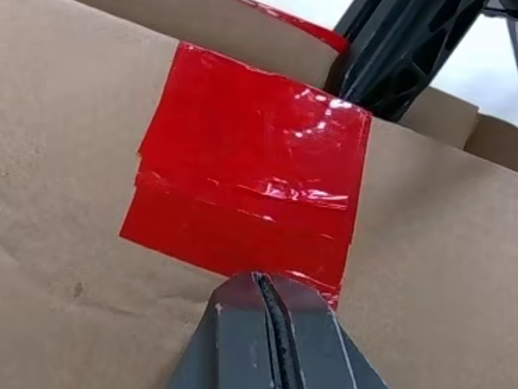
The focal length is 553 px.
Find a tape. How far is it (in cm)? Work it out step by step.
Pixel: (245, 168)
Opposite edges: (144, 139), (357, 210)
Span in the image = √((357 - 144)² + (210 - 139)²) = 225 px
Real span ≈ 4.8 cm
Distance = focal length · real span / span in the image = 553 · 4.8 / 225 = 11.8 cm
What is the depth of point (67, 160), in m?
0.108
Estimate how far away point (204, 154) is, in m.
0.115
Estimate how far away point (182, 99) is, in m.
0.119
